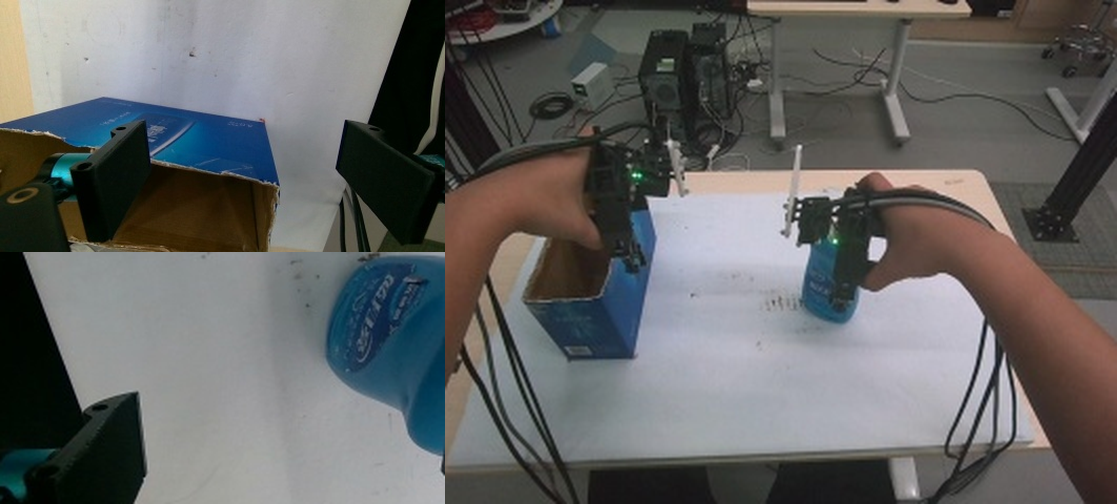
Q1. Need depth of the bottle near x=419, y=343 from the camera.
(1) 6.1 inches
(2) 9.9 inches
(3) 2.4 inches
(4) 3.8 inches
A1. 1

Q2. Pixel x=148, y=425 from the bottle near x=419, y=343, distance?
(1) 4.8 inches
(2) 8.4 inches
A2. 2

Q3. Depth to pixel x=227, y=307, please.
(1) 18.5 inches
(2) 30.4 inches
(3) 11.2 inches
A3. 3

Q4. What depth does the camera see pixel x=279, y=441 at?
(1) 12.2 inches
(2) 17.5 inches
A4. 1

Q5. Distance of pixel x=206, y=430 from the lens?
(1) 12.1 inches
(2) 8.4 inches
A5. 1

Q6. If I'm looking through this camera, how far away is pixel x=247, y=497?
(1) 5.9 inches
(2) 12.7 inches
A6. 2

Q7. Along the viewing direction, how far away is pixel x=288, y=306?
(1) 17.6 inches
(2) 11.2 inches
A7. 2

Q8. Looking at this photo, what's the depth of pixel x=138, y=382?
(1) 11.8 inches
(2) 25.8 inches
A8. 1

